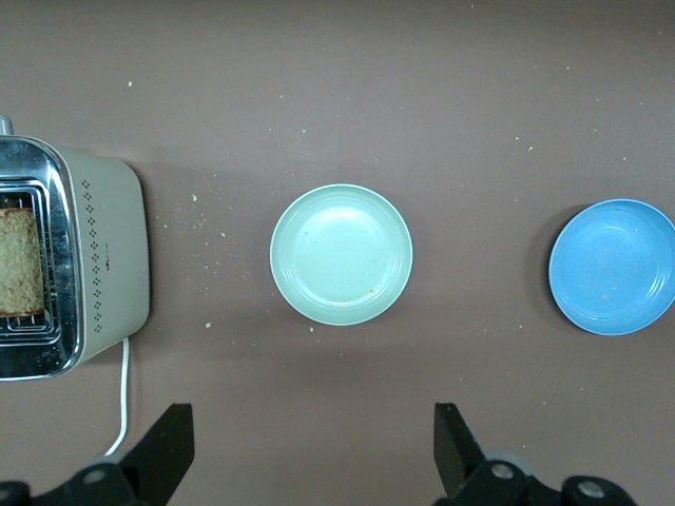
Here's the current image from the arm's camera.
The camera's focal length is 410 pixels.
Q1. Relative to the hand, does the silver pop-up toaster at [82, 197] fall on the left or right?
A1. Left, that's it.

Q2. Distance of the silver pop-up toaster at [82, 197] from the lens? Measure in cm.
A2. That's 42.3 centimeters.

Q3. Are my fingertips within 20 centimeters of the bread slice at [22, 287]? Reply YES or NO.
A3. NO

